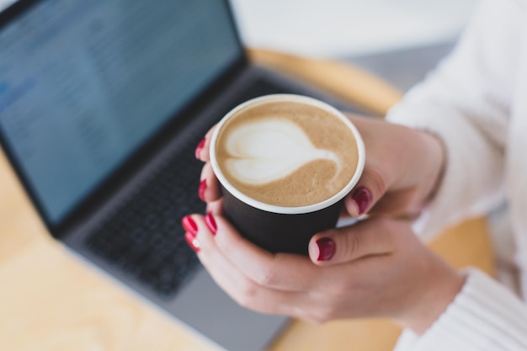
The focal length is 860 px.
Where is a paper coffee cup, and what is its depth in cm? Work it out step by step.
Location: (284, 168)
Edges: (266, 249), (303, 96)
Span in the image = sqrt((303 - 266)^2 + (249 - 96)^2) = 157 px
Real span ≈ 8.8 cm
Distance from the camera = focal length * real span / span in the image = 860 * 8.8 / 157 = 48.2 cm
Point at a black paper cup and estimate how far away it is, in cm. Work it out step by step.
Location: (281, 217)
Edges: (271, 251), (301, 96)
Span in the image = sqrt((301 - 271)^2 + (251 - 96)^2) = 158 px
Real span ≈ 8.7 cm
Distance from the camera = focal length * real span / span in the image = 860 * 8.7 / 158 = 47.4 cm
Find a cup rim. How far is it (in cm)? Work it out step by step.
Location: (287, 208)
Edges: (210, 149), (364, 161)
Span in the image = sqrt((364 - 210)^2 + (161 - 149)^2) = 154 px
Real span ≈ 8.2 cm
Distance from the camera = focal length * real span / span in the image = 860 * 8.2 / 154 = 45.8 cm
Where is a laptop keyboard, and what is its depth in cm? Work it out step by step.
Location: (159, 220)
Edges: (127, 274), (265, 81)
Span in the image = sqrt((265 - 127)^2 + (274 - 81)^2) = 237 px
Real span ≈ 17.8 cm
Distance from the camera = focal length * real span / span in the image = 860 * 17.8 / 237 = 64.6 cm
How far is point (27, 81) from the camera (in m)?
0.590
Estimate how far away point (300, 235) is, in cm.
48.3
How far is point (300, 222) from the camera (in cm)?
46.5
